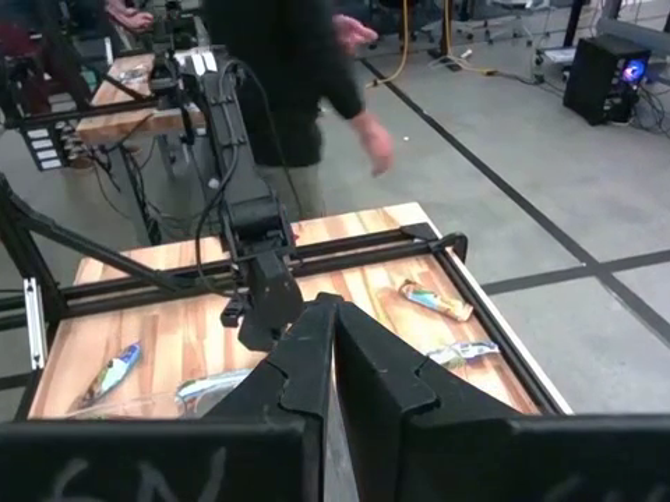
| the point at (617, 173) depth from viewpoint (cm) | 287 |
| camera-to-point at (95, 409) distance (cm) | 65 |
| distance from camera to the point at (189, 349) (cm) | 74 |
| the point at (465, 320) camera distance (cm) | 78 |
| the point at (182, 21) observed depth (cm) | 210 |
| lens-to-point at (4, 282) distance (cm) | 226 |
